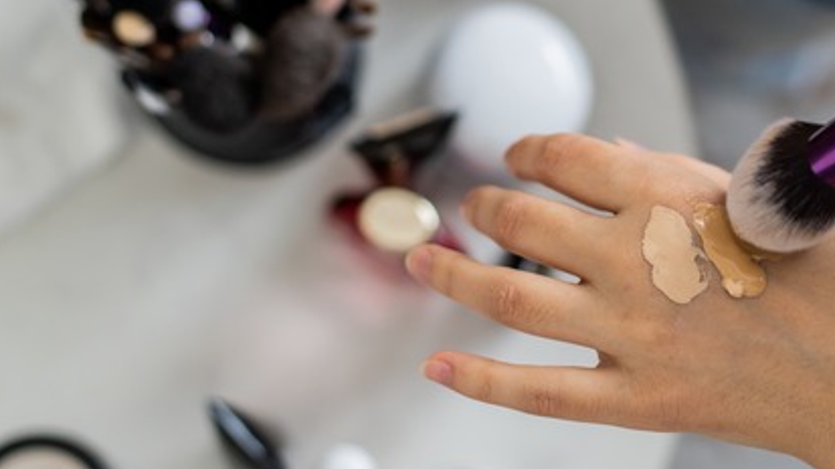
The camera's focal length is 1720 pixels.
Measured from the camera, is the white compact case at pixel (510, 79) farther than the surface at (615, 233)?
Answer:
yes
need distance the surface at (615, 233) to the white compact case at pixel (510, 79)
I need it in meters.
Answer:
I get 0.141 meters.
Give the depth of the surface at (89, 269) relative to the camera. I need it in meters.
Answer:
Somewhere near 0.701 meters.
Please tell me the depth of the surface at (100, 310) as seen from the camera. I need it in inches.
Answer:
27.5 inches or so.
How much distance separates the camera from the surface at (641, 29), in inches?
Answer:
Looks like 29.9 inches.
